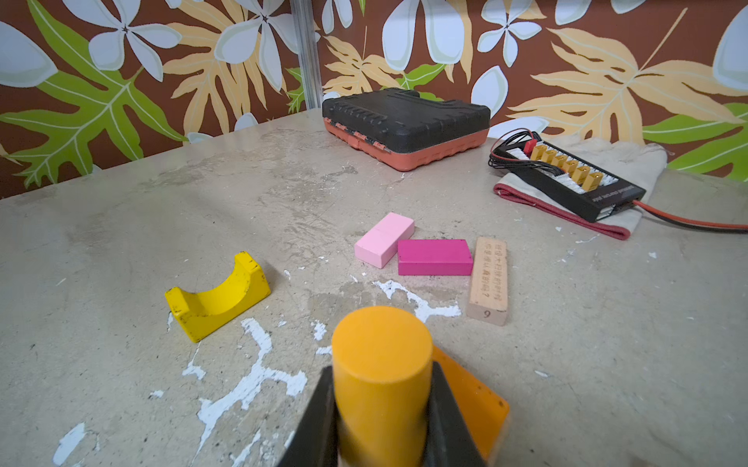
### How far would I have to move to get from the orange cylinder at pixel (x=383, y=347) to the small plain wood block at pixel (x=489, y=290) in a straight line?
5.5 inches

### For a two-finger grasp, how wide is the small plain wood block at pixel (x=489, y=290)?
1.0 inches

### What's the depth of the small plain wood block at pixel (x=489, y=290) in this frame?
7.4 inches

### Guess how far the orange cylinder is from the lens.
2.9 inches

